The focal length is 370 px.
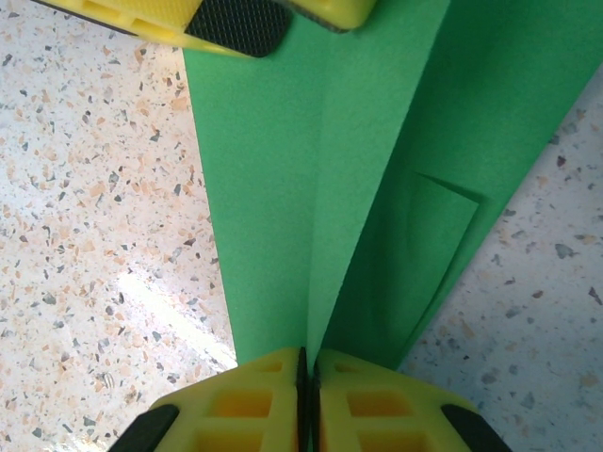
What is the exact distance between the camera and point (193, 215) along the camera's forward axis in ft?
0.337

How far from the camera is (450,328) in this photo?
0.293 feet

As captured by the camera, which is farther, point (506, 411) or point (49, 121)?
point (49, 121)

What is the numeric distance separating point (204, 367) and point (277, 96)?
2.98 inches

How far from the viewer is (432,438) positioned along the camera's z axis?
0.180 ft

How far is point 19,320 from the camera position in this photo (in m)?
0.112

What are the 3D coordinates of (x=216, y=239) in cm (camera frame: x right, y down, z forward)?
(-2.4, 0.3, 10.1)

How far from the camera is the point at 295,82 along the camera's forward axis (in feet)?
0.314

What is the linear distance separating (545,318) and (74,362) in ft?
0.419

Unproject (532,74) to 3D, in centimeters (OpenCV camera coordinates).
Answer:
(5.2, -3.5, 8.3)

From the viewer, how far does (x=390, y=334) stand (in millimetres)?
89

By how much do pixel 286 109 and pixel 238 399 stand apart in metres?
0.069

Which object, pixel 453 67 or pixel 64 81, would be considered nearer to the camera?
pixel 453 67

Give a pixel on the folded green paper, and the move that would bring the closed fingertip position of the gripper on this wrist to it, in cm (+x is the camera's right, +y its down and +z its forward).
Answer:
(273, 236), offset (-0.9, -3.3, 0.3)

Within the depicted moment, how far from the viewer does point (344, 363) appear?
7.9 cm

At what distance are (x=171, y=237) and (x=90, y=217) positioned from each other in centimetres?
2.7

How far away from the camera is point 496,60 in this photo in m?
0.083
